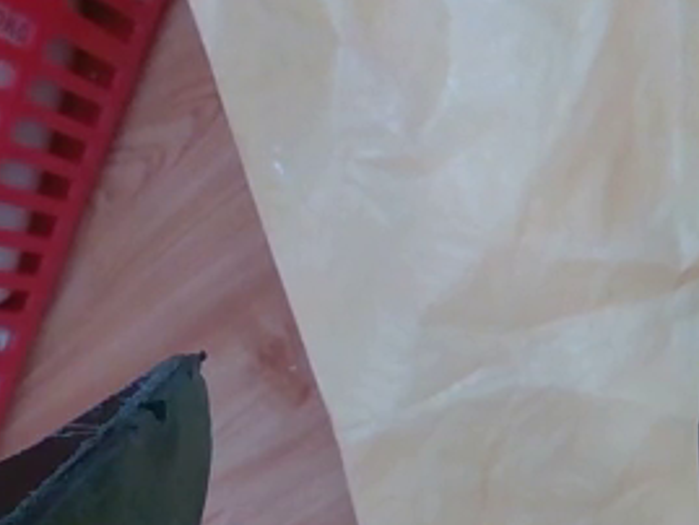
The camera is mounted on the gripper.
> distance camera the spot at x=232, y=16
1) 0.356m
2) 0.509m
1
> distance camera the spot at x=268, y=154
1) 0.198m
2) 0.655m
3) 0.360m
3
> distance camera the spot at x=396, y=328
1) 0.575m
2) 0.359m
2
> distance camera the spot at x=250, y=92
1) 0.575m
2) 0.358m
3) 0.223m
2
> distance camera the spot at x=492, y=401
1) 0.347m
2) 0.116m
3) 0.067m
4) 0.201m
1
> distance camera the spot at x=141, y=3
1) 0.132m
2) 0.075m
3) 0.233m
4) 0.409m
4
